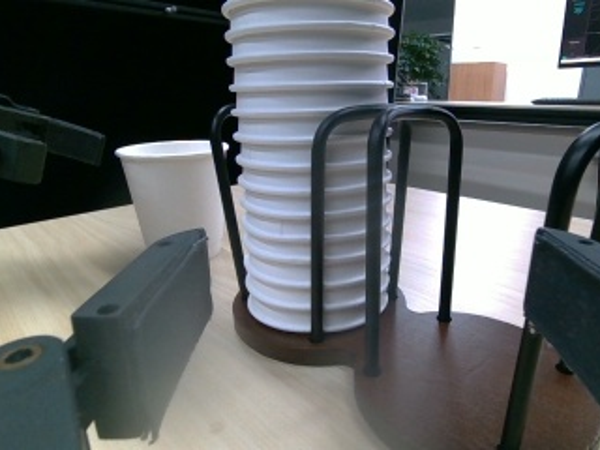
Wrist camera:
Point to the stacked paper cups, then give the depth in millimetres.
(278, 171), 194 mm

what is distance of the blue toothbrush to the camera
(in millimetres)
No blue toothbrush visible

